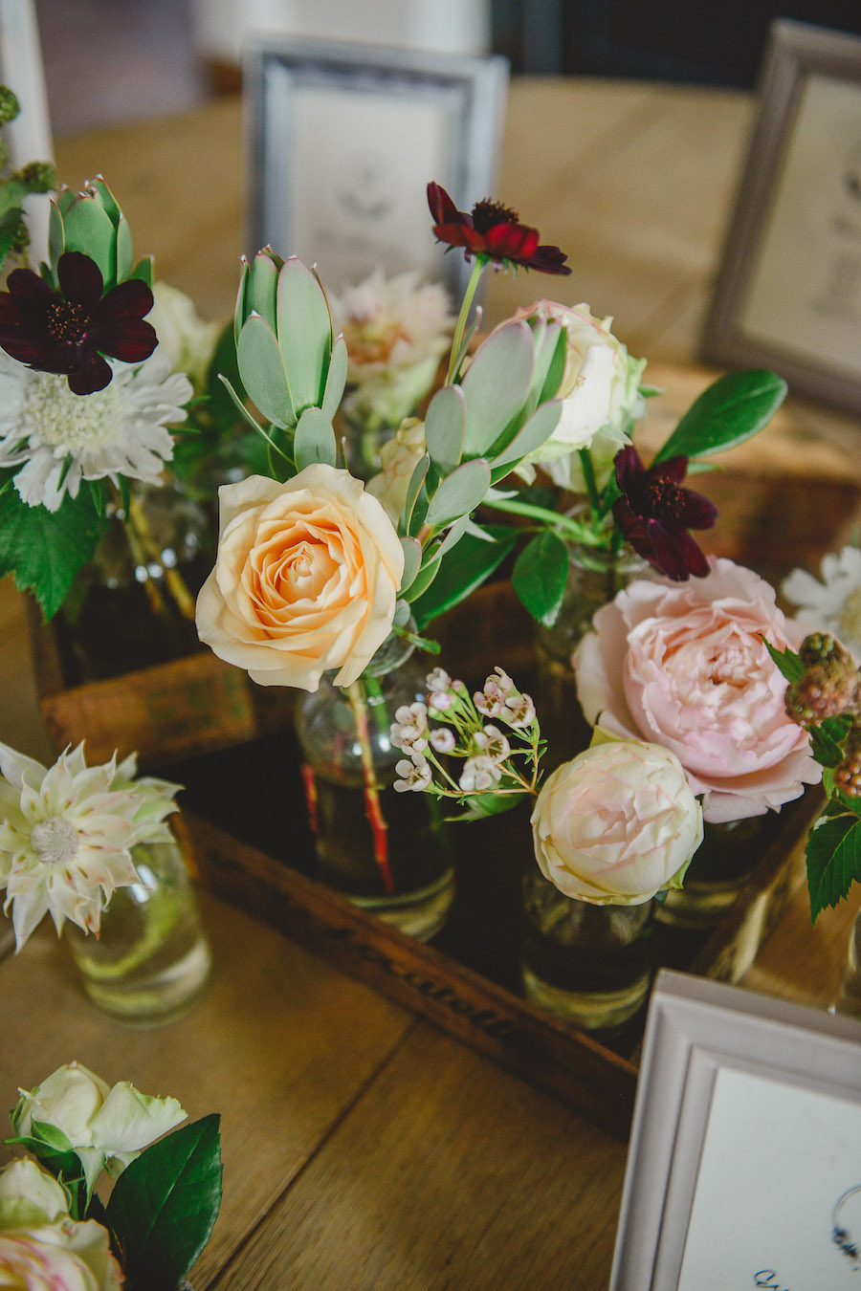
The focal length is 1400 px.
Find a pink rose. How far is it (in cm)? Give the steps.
Pixel: (702, 686)
Opposite edges: (628, 587), (787, 799)
Size in pixels = sqrt((787 - 628)^2 + (799 - 587)^2) = 265 px
Physical size ≈ 8.0 cm
Distance from the camera = focal length * physical size / size in pixels = 1400 * 8.0 / 265 = 42.3 cm
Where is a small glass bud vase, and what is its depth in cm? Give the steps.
Pixel: (368, 803)
Opposite edges: (332, 674), (409, 935)
Size in pixels = sqrt((409 - 332)^2 + (935 - 674)^2) = 272 px
Physical size ≈ 9.7 cm
Distance from the camera = focal length * physical size / size in pixels = 1400 * 9.7 / 272 = 49.9 cm
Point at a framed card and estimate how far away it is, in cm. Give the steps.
Pixel: (365, 152)
Opposite edges: (252, 178), (502, 121)
Size in pixels = sqrt((502 - 252)^2 + (178 - 121)^2) = 256 px
Physical size ≈ 14.6 cm
Distance from the camera = focal length * physical size / size in pixels = 1400 * 14.6 / 256 = 79.8 cm
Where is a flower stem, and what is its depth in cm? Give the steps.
Pixel: (370, 785)
Opposite edges: (353, 682), (388, 891)
Size in pixels = sqrt((388 - 353)^2 + (891 - 682)^2) = 212 px
Physical size ≈ 7.4 cm
Distance from the camera = focal length * physical size / size in pixels = 1400 * 7.4 / 212 = 48.9 cm
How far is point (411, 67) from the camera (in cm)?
77.1
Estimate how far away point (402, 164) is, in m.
0.803
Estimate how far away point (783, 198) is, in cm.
74.0
